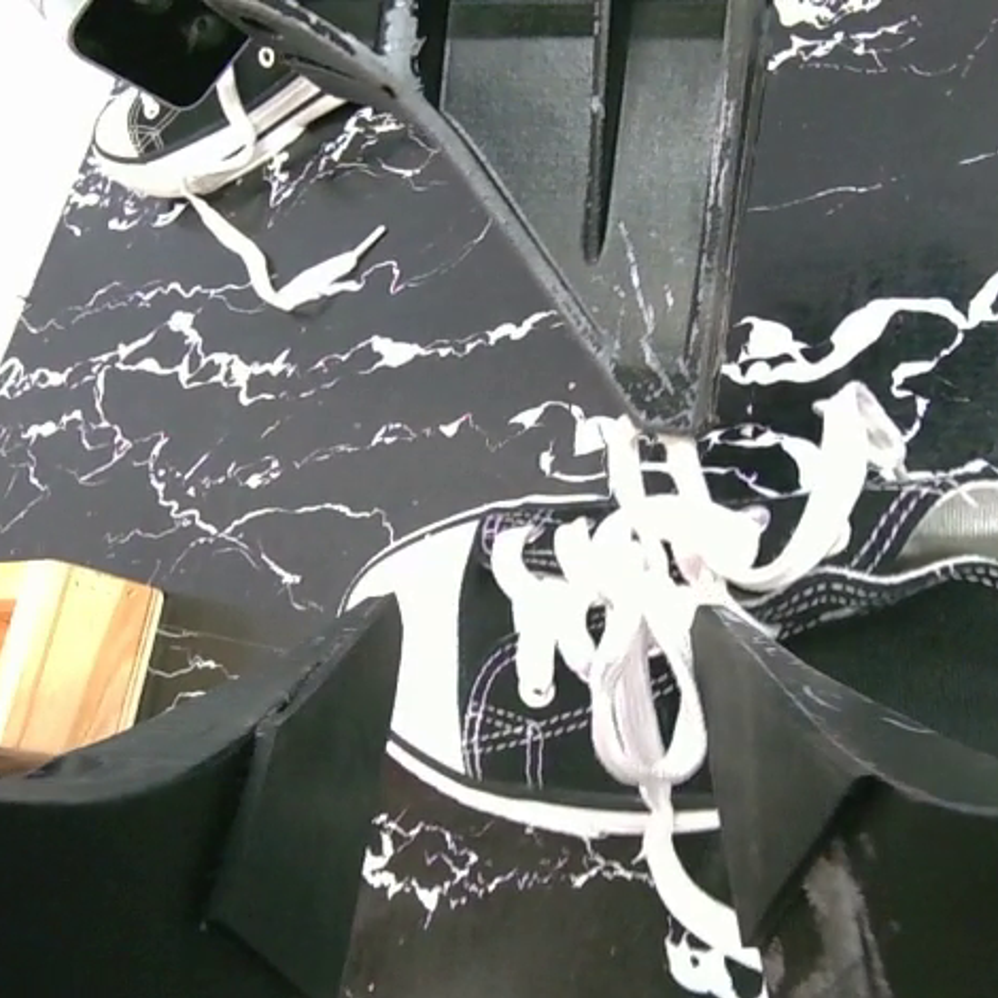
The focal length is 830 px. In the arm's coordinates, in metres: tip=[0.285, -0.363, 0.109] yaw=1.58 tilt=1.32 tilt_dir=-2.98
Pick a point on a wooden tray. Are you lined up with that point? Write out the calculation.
Wooden tray: pixel (24, 657)
Where the gripper would land if lowered vertically: (636, 669)
Error right in the image ~ -0.254 m
Error up in the image ~ 0.031 m
Image right, in the arm's axes = (cos(yaw), sin(yaw)) = (cos(1.58), sin(1.58)) = (-0.009, 1.000)
Image up, in the arm's axes = (-sin(yaw), cos(yaw)) = (-1.000, -0.009)
Move = error right * image right + error up * image up = -0.254 * (-0.009, 1.000) + 0.031 * (-1.000, -0.009) = (-0.029, -0.254) m
New position = tip + move = (0.285, -0.363) + (-0.029, -0.254) = (0.256, -0.617) m
Length of the move = sqrt((-0.029)**2 + (-0.254)**2) = 0.256 m
Lined up (within 0.02 m)? 0.256 >= 0.02, so no
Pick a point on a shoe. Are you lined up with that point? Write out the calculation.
Shoe: pixel (160, 149)
Where the gripper would land if lowered vertically: (636, 669)
Error right in the image ~ -0.273 m
Error up in the image ~ 0.311 m
Image right, in the arm's axes = (cos(yaw), sin(yaw)) = (cos(1.58), sin(1.58)) = (-0.009, 1.000)
Image up, in the arm's axes = (-sin(yaw), cos(yaw)) = (-1.000, -0.009)
Move = error right * image right + error up * image up = -0.273 * (-0.009, 1.000) + 0.311 * (-1.000, -0.009) = (-0.309, -0.276) m
New position = tip + move = (0.285, -0.363) + (-0.309, -0.276) = (-0.024, -0.639) m
Length of the move = sqrt((-0.309)**2 + (-0.276)**2) = 0.414 m
Lined up (within 0.02 m)? 0.414 >= 0.02, so no
